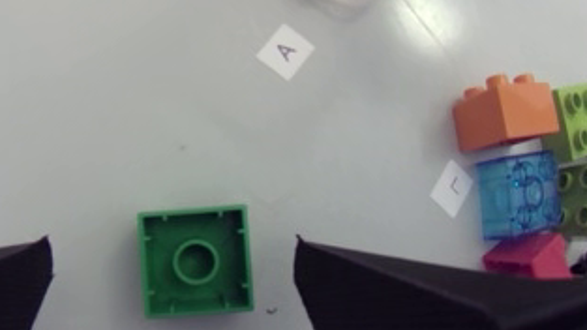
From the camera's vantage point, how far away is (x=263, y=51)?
15.3cm

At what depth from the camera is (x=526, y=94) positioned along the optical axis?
141 mm

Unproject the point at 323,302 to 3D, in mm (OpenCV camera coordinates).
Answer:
(8, 33, 99)

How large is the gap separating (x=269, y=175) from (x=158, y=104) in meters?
0.046

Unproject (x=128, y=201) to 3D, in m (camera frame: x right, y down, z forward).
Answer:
(-0.055, 0.013, 0.135)

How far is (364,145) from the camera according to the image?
157 mm

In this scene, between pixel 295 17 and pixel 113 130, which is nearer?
pixel 113 130

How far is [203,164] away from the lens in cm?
14.3

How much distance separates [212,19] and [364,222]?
0.093 meters

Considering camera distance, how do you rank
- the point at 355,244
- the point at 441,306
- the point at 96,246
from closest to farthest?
the point at 441,306 → the point at 96,246 → the point at 355,244

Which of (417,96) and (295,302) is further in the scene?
(417,96)

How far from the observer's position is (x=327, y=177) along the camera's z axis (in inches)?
5.98

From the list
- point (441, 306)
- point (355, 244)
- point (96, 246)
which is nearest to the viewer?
point (441, 306)

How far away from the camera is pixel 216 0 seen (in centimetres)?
15.1

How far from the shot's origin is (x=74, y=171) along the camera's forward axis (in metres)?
0.132

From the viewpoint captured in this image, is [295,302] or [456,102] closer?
[295,302]

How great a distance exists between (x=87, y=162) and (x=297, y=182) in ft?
0.242

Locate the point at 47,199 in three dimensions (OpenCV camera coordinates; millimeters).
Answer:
(-84, 13, 129)

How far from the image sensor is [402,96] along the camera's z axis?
16.3 centimetres

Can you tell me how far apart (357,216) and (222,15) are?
0.089 metres

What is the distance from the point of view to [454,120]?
167 millimetres

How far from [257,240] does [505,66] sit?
13.7cm

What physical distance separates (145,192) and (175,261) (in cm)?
3.3
